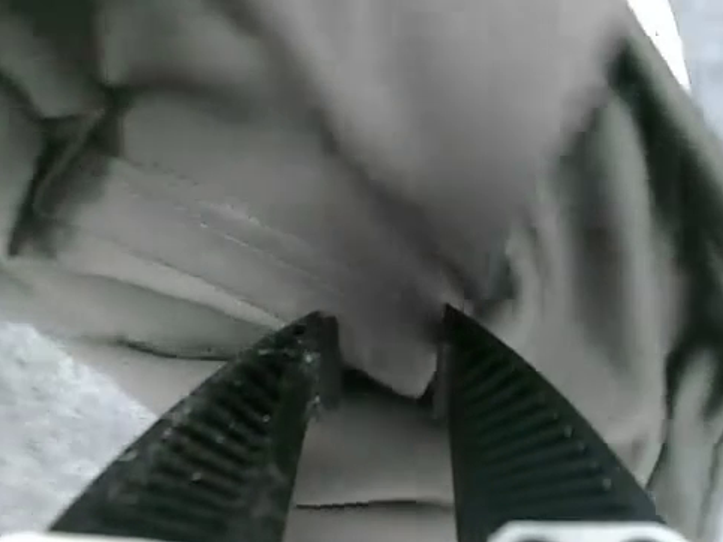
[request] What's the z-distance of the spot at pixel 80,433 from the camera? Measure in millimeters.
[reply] 177 mm
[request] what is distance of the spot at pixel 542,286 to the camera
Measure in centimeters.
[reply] 14.5 cm
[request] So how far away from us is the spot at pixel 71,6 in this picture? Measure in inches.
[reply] 4.7 in
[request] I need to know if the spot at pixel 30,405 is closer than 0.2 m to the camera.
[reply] yep
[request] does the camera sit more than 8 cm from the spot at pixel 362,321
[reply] yep
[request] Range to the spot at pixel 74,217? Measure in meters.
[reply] 0.139 m
